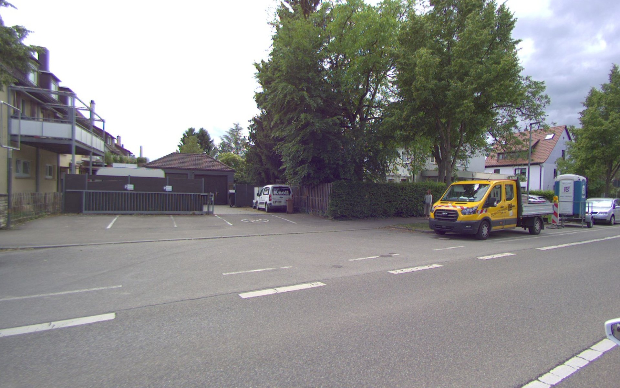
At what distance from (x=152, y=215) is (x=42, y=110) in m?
11.6

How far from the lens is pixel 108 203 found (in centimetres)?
1601

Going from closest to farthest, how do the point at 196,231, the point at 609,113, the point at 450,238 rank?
the point at 450,238
the point at 196,231
the point at 609,113

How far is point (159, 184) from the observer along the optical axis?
16994mm

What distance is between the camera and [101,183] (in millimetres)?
15933

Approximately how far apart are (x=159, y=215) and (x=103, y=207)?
328 cm

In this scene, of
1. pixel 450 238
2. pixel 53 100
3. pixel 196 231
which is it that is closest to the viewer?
pixel 450 238

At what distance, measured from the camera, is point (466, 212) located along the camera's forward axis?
1126 cm

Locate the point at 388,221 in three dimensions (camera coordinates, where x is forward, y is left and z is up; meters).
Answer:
(15.64, -3.76, -1.21)

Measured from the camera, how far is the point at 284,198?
20.9 meters

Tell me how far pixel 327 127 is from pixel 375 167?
341 centimetres

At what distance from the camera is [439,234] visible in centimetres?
1205

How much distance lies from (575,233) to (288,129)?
1502 centimetres

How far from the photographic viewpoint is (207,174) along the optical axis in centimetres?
3109

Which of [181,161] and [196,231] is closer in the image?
[196,231]

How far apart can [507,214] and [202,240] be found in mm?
11344

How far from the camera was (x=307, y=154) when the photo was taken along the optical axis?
1709 centimetres

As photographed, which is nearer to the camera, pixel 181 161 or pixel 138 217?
pixel 138 217

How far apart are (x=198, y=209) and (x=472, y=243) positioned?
1374 centimetres

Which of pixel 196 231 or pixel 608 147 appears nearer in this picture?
pixel 196 231

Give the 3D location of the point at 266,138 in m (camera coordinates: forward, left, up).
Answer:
(24.60, 3.55, 4.31)

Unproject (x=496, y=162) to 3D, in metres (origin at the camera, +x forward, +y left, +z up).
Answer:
(55.06, -31.96, 5.69)

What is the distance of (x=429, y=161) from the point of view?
33.6 metres
